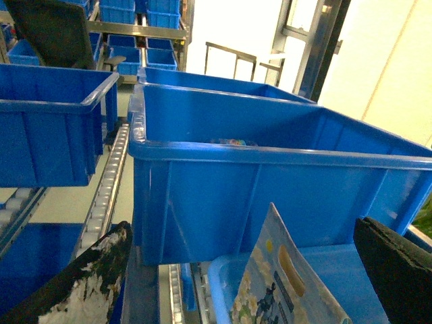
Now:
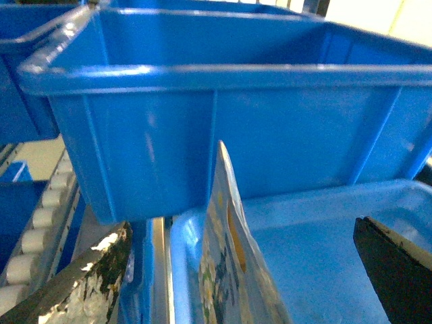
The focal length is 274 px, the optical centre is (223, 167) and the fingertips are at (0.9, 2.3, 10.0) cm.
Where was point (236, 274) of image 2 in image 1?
[289, 300]
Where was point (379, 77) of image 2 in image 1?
[374, 161]
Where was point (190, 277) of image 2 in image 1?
[228, 314]
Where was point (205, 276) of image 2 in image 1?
[242, 313]
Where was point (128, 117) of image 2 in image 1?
[195, 179]
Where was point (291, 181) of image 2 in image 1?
[303, 238]
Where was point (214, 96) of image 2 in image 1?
[259, 169]
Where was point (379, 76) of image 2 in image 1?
[374, 161]
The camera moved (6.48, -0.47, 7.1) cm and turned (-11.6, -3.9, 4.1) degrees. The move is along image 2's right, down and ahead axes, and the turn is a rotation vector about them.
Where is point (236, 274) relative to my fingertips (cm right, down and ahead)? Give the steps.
In image 1: (289, 300)
Lens distortion: small
Corrected for the turn = (289, 300) rotated by (11.6, 3.9, -4.1) degrees = (311, 233)
Shift in x = 311 − 236 = 75 px
Pixels from centre = 311 − 223 = 88 px
Depth = (focal length × move right − pixels from centre × move ahead) / shift = (274 × 6.48 − 88 × 7.1) / 75 = (1775.52 − 624.8) / 75 = 1150.72 / 75 = 15.3 cm
Right of the camera = (x − centre x) × depth / focal length = (236 − 223) × 15.3 / 274 = 0.7 cm
Down from the camera = (y − centre y) × depth / focal length = (274 − 167) × 15.3 / 274 = 6.0 cm
Offset = (right, down, depth) − fingertips = (0.7, 6.0, 15.3) − (0.9, 2.3, 10.0) = (-0.2, 3.7, 5.3) cm
Is that point where the fingertips would close? no
